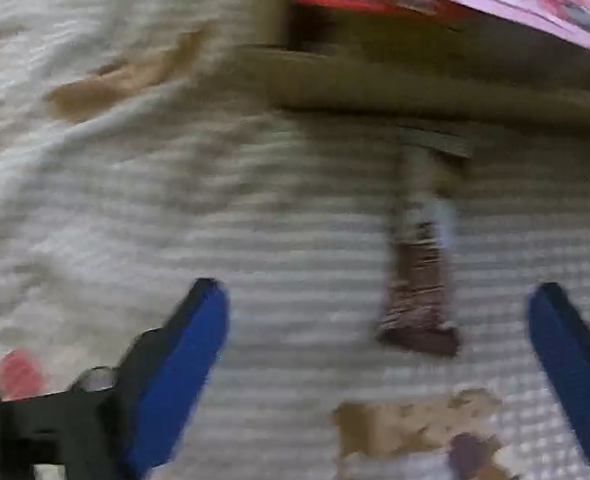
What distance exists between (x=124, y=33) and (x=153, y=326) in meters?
0.132

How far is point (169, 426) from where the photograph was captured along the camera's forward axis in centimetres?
8.3

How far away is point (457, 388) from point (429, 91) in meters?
0.105

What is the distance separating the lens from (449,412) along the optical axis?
0.499 ft

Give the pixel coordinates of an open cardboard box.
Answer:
[448, 94]

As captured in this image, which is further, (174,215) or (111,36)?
(111,36)

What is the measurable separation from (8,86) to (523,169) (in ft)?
0.778

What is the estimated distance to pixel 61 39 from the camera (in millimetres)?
184

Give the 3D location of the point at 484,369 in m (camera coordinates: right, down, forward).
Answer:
(0.068, 0.050, 0.155)

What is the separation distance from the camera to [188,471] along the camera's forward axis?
147mm

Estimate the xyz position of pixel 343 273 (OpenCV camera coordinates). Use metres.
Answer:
(0.017, 0.012, 0.160)

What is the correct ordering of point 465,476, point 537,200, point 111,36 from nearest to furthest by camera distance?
point 465,476 → point 537,200 → point 111,36

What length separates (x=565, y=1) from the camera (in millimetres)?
79

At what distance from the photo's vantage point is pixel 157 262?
15.9 centimetres

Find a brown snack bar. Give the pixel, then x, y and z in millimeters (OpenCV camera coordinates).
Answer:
(420, 265), at (43, 9, 154)

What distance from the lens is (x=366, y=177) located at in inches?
6.65

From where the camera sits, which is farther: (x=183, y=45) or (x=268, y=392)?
(x=183, y=45)

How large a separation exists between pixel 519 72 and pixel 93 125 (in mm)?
151

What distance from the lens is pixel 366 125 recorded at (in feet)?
0.567
